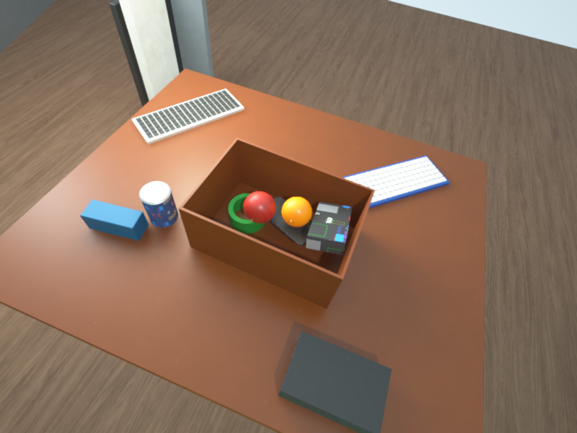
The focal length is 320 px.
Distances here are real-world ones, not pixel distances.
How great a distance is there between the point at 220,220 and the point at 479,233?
2.473 feet

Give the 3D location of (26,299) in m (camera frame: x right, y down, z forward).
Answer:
(-0.590, 0.186, 0.726)

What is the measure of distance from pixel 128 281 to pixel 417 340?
0.70m

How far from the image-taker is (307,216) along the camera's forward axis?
778 millimetres

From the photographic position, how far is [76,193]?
90.3 centimetres

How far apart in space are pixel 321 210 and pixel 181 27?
2.01 metres

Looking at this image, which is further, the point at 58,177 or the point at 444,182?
the point at 58,177

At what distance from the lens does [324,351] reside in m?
0.65

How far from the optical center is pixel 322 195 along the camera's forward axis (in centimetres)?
87.0

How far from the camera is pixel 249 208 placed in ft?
2.55

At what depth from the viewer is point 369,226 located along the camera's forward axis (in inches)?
36.52

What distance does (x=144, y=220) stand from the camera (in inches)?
32.88

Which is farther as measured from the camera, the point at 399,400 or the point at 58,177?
the point at 58,177

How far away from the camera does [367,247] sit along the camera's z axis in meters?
0.89

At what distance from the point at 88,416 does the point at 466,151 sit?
287.8 cm

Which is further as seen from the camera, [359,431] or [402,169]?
[402,169]

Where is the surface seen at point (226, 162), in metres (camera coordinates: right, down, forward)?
(-0.159, -0.140, 0.831)
